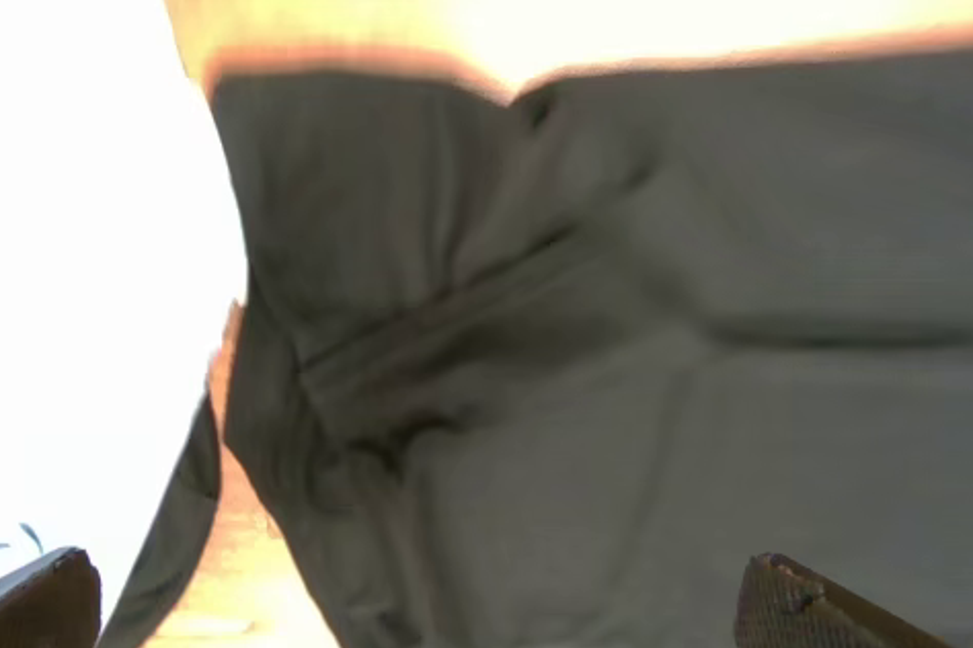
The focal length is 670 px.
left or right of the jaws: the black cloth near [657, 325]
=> Measured against the claw, the black cloth near [657, 325] lies right.
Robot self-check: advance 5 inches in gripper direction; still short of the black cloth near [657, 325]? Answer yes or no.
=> Yes.
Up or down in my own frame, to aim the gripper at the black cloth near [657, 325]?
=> In the gripper's own frame, the vertical direction toward the black cloth near [657, 325] is down.
